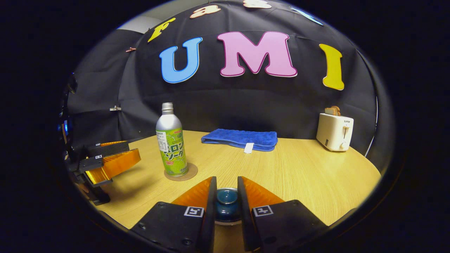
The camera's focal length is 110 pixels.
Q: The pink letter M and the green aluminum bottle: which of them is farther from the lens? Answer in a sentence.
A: As for the pink letter M and the green aluminum bottle, the farther away is the pink letter M.
